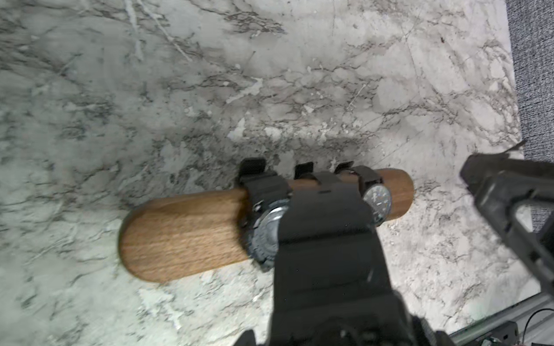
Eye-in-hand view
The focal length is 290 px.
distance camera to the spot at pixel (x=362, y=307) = 7.3 cm
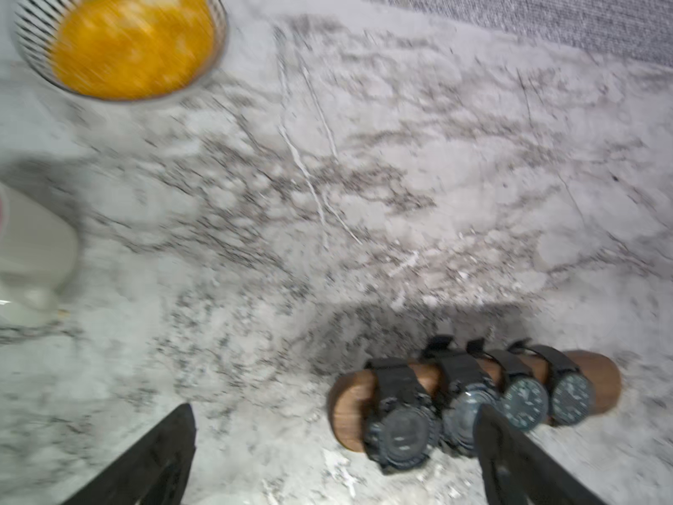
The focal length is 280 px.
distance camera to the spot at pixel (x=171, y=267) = 26.9 cm
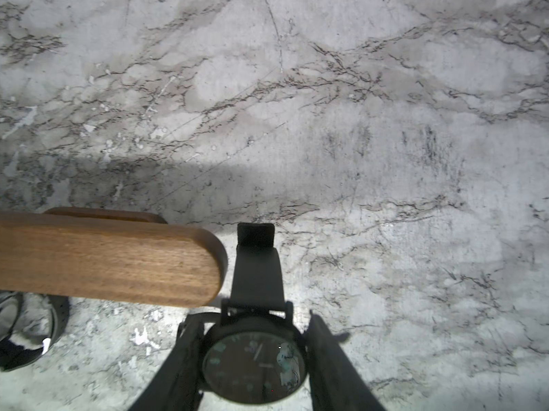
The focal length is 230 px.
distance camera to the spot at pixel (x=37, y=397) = 22.0 cm
